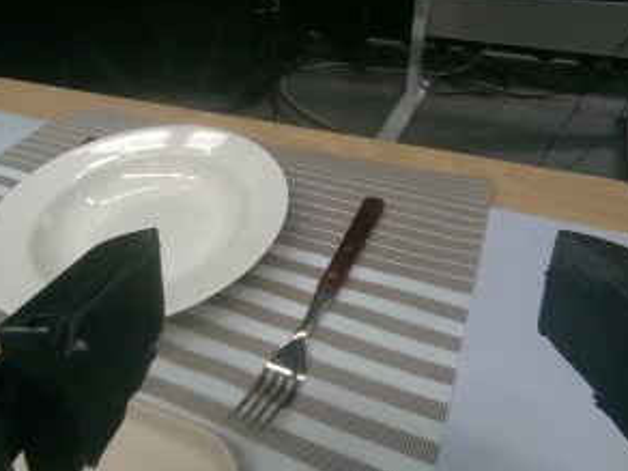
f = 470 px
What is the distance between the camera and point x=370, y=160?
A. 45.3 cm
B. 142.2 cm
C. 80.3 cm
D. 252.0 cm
A. 45.3 cm
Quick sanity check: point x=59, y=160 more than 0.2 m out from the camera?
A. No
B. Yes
B. Yes
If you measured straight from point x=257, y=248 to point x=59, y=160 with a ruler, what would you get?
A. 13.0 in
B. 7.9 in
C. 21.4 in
B. 7.9 in
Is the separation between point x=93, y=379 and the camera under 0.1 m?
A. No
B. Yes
B. Yes
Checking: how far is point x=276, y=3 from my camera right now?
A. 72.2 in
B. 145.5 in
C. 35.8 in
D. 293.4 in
A. 72.2 in
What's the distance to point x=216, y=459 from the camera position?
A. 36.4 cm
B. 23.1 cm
B. 23.1 cm
